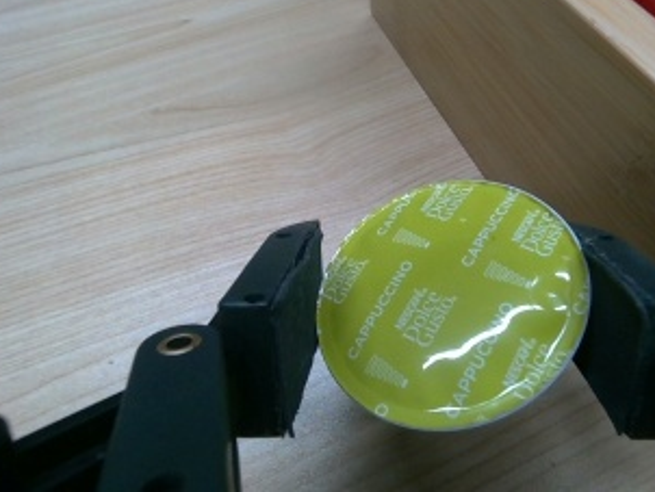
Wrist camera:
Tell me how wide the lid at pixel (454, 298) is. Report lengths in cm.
Around 4.6 cm.
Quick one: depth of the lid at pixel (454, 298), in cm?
Around 7.8 cm.
